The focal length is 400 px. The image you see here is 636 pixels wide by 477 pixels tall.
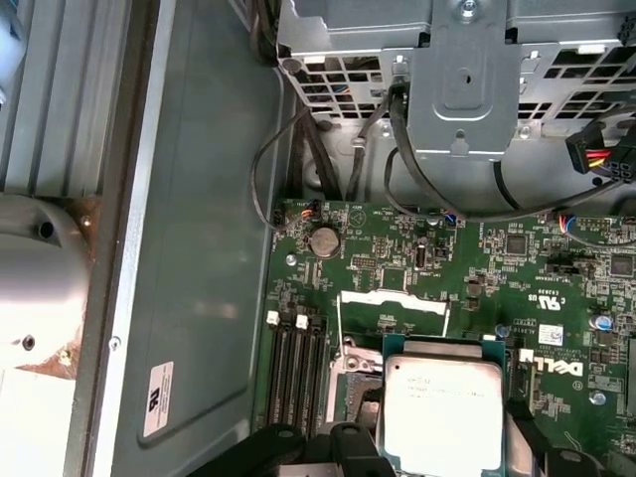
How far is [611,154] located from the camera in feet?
0.53

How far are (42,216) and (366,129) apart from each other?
28.1cm

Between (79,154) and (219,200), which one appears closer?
(219,200)

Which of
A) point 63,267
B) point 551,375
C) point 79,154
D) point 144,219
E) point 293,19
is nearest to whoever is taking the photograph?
point 144,219

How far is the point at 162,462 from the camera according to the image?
0.18 meters

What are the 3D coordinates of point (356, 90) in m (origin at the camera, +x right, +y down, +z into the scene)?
(0.025, -0.096, 0.242)

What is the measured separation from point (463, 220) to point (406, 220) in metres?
0.04

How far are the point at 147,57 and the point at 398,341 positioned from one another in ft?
0.48

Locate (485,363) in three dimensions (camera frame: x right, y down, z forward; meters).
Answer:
(0.064, 0.044, 0.147)

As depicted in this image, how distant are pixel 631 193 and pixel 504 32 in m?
0.14

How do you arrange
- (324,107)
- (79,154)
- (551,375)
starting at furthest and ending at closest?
(79,154)
(324,107)
(551,375)

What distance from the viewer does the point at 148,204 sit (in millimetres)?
158

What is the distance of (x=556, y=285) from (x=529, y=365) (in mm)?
51

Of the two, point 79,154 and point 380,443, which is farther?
point 79,154

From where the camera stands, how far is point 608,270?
9.13 inches

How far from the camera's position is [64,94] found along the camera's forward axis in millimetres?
374

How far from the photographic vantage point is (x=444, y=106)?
18.4 centimetres

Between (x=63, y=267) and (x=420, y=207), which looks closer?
(x=420, y=207)

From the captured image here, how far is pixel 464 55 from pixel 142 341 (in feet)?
0.63

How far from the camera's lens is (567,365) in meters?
0.23

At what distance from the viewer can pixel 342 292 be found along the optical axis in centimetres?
26.8

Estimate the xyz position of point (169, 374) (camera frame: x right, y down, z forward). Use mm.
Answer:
(-68, 59, 181)

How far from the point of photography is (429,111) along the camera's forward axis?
185 millimetres
